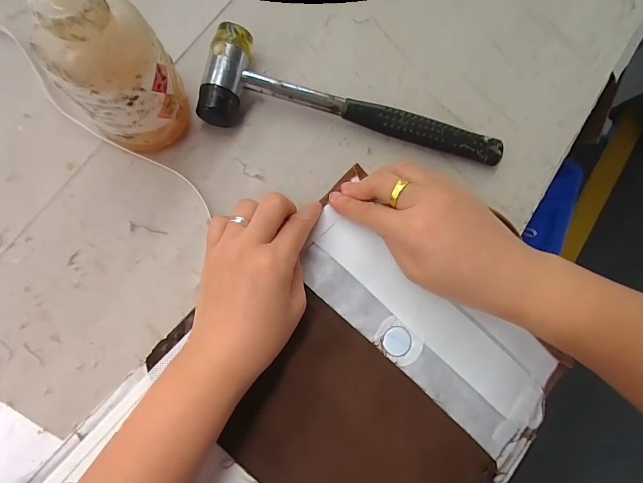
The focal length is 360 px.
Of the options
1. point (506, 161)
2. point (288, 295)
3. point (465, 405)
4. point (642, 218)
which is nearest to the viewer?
point (288, 295)

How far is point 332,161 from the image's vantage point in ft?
0.926

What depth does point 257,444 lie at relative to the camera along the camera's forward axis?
24.9cm

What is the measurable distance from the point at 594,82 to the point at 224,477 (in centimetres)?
43.5

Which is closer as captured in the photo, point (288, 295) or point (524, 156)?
point (288, 295)

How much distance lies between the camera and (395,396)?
258mm

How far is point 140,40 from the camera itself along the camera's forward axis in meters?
0.186

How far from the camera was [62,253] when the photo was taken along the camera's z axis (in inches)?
9.87

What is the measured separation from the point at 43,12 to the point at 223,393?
0.201m

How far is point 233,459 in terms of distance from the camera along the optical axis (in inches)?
9.74

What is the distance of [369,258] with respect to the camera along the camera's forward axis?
0.874 feet

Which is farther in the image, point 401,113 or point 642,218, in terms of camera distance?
point 642,218

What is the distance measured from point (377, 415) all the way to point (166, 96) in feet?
0.838

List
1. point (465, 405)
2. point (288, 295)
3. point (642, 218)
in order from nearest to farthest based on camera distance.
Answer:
point (288, 295), point (465, 405), point (642, 218)

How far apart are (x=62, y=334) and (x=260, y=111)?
21.4 cm

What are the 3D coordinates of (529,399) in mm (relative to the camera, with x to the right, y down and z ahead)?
(156, 119, 270)

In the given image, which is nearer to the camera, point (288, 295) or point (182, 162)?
point (288, 295)

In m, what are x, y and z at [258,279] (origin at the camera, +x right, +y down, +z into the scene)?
(-0.037, 0.022, 0.210)

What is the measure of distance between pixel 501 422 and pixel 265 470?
0.173 metres

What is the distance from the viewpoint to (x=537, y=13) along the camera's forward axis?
0.322m

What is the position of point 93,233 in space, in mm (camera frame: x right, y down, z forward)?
(-163, -6, 257)

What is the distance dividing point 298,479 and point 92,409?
0.149 metres

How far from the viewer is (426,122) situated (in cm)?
27.7
